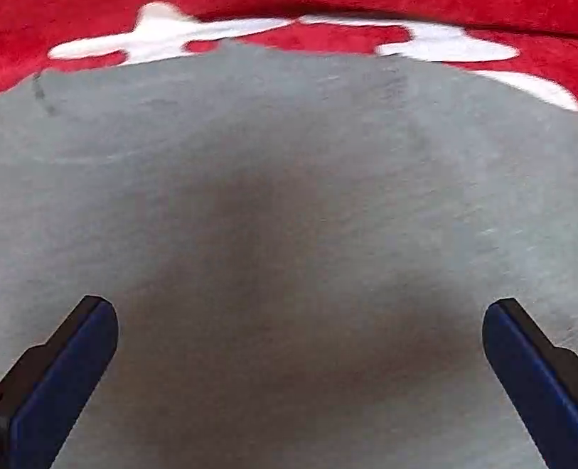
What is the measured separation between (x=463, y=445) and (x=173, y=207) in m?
0.150

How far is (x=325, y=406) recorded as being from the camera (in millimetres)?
142

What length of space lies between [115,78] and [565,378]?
0.266 meters

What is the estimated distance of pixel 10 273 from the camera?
17.1cm

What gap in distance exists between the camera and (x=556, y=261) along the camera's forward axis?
0.533 feet

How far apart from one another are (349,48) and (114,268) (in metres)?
0.192

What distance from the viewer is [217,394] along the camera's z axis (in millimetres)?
146

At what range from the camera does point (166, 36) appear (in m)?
0.273

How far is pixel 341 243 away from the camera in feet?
0.573

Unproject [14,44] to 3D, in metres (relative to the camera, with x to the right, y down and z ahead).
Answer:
(-0.213, -0.138, 0.266)

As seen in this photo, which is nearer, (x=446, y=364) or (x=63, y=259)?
(x=446, y=364)

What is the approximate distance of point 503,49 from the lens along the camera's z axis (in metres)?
0.258

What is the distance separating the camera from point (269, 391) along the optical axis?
146mm

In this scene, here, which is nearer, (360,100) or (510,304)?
(510,304)

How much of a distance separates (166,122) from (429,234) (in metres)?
0.141

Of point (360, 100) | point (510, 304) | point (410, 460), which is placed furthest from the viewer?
point (360, 100)

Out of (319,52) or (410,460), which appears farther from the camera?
(319,52)

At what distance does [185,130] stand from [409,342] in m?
0.145

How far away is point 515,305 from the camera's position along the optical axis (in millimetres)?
102

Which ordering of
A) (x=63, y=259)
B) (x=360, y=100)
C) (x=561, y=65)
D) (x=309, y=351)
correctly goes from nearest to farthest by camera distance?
1. (x=309, y=351)
2. (x=63, y=259)
3. (x=360, y=100)
4. (x=561, y=65)

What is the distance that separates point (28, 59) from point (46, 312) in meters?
0.225

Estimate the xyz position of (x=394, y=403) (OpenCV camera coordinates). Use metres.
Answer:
(0.036, 0.059, 0.140)

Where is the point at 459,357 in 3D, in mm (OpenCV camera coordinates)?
(61, 46, 146)
